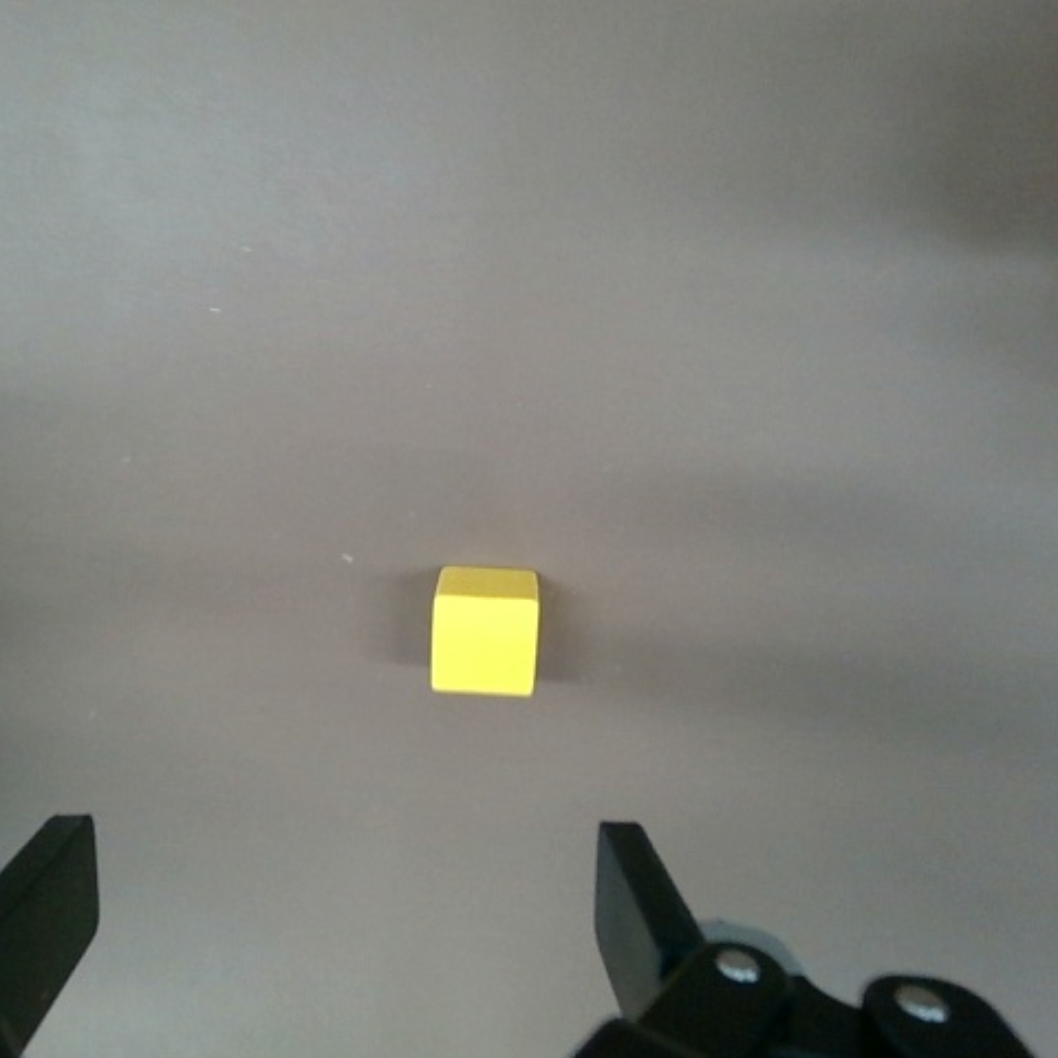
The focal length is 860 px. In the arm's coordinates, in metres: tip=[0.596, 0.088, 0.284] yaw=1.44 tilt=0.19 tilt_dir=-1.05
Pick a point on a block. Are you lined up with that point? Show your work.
Block: at (488, 631)
Where the gripper would land: (469, 520)
Gap right in the picture ≈ 0.013 m
Gap up in the picture ≈ -0.043 m
Picture right, in the arm's axes = (cos(yaw), sin(yaw)) = (cos(1.44), sin(1.44)) = (0.130, 0.991)
Picture up, in the arm's axes = (-sin(yaw), cos(yaw)) = (-0.991, 0.130)
Move = gap right · picture right + gap up · picture up = 0.013 · (0.130, 0.991) + (-0.043) · (-0.991, 0.130) = (0.044, 0.007) m
Goal = tip + move = (0.596, 0.088) + (0.044, 0.007) = (0.640, 0.095) m
Length of the move = √(0.044² + 0.007²) = 0.045 m
Lined up (within 0.02 m)? 0.045 ≥ 0.02, so no
